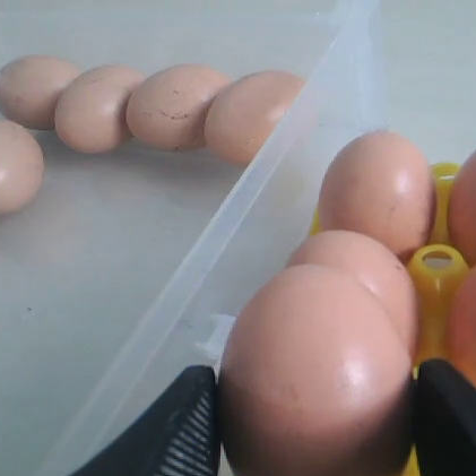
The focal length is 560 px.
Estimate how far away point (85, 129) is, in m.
0.290
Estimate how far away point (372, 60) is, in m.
0.280
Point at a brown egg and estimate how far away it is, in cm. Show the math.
Location: (316, 381)
Edges: (219, 402), (410, 402)
Apparent size = 410 − 219 = 191 px
Real size ≈ 3.7 cm
Depth = focal length × real size / apparent size = 560 × 3.7 / 191 = 10.8 cm
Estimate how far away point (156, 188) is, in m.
0.303
